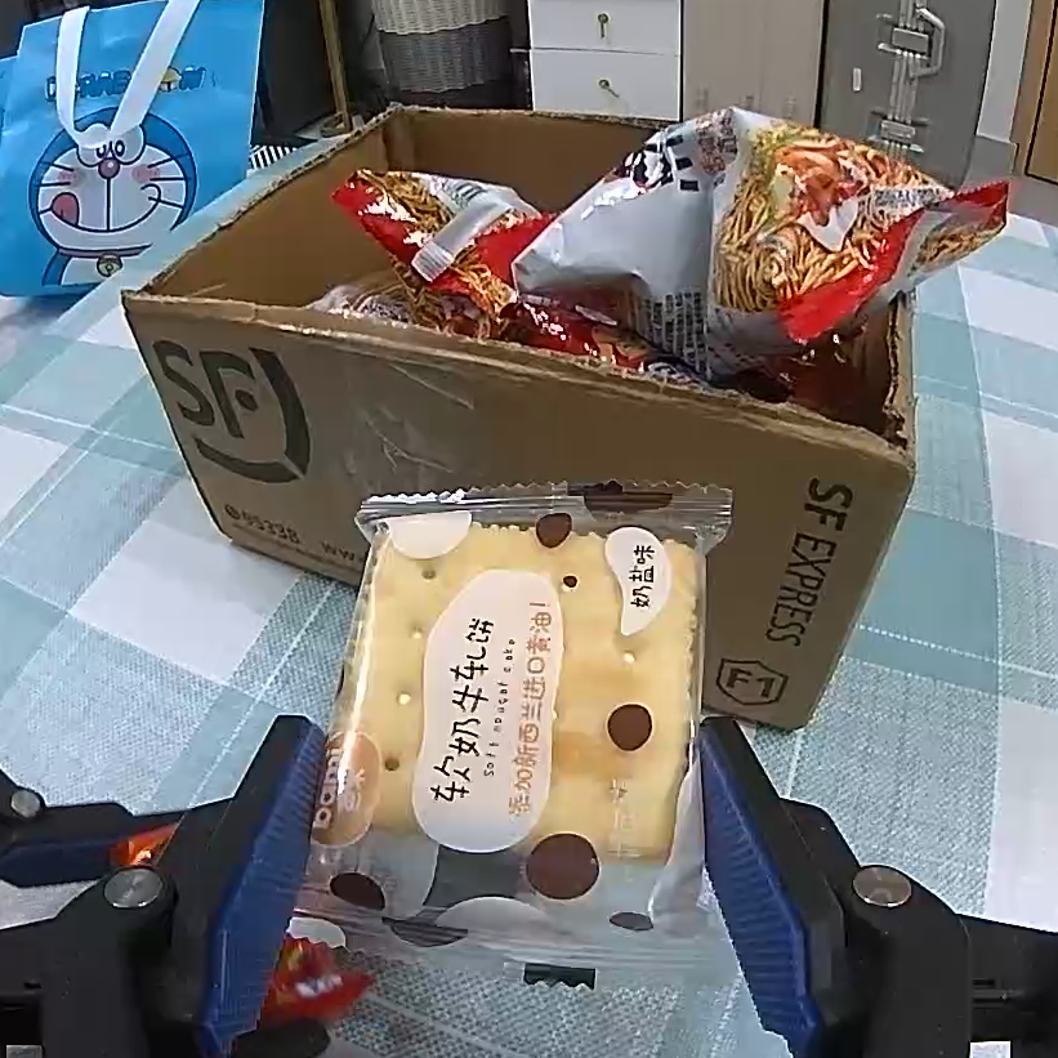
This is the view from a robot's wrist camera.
The gripper's maximum opening is 3 cm. Is the nougat cracker pack at (x=512, y=695) too wide to go between the fingers? (Y/N) -> Y.
Image question: is the nougat cracker pack at (x=512, y=695) up or down from the cardboard box at (x=468, y=450)? -> down
Answer farther or closer: relative to the camera, which way must the cardboard box at (x=468, y=450) move to reach the nougat cracker pack at (x=512, y=695)? -> closer
